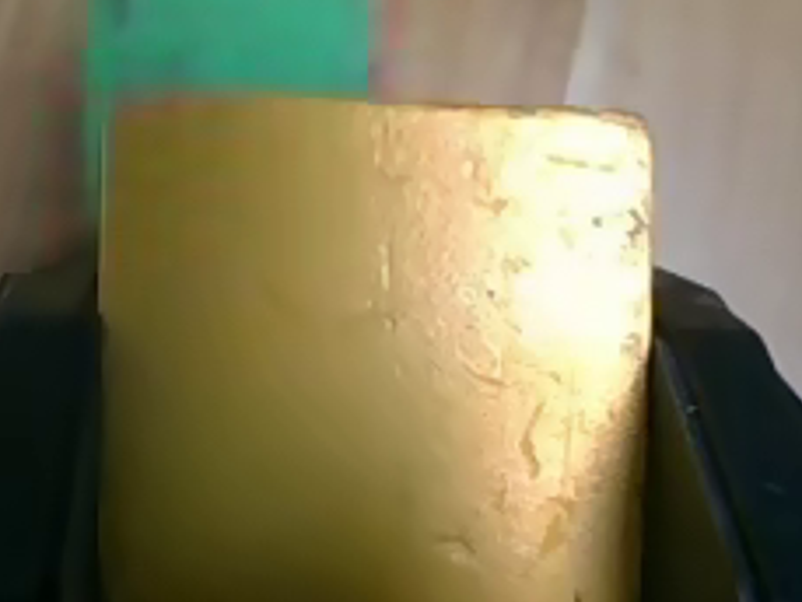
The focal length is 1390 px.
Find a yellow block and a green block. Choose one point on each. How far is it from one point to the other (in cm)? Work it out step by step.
Yellow block: pixel (376, 313), depth ≈ 9.9 cm
Green block: pixel (204, 26), depth ≈ 19.2 cm
Offset across the image ≈ 3.8 cm
Depth offset = 19.2 - 9.9 = 9.3 cm
Total distance = sqrt(offset across the image^2 + depth offset^2) = sqrt(3.8^2 + 9.3^2) = 10.0 cm
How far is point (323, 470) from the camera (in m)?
0.10
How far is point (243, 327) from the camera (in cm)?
10.0
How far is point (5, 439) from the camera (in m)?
0.09
